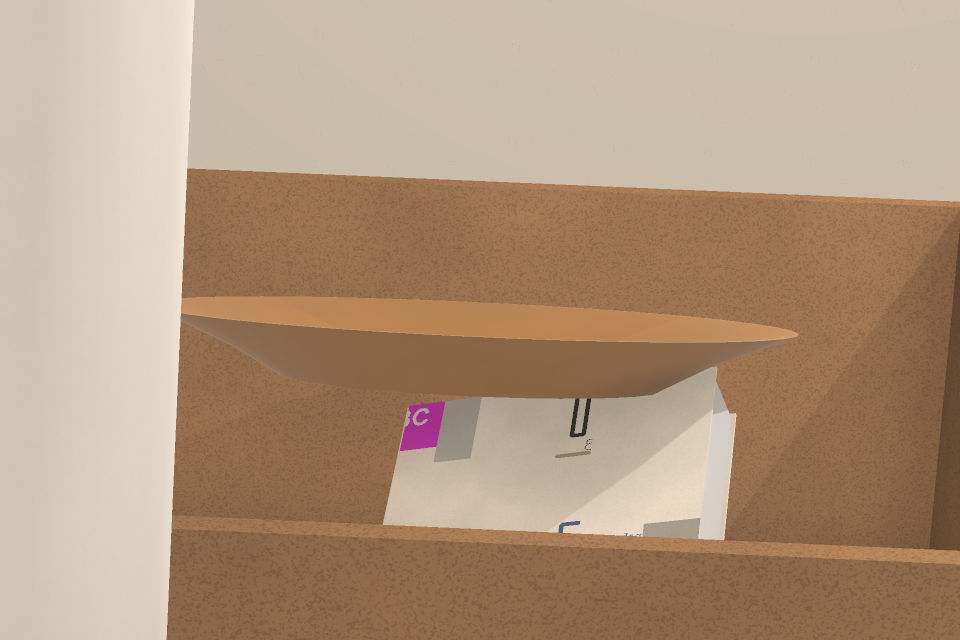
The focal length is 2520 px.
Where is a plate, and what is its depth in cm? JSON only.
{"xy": [474, 354], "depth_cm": 81.0}
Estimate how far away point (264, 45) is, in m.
4.474
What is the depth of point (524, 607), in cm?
66.2
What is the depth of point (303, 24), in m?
4.458
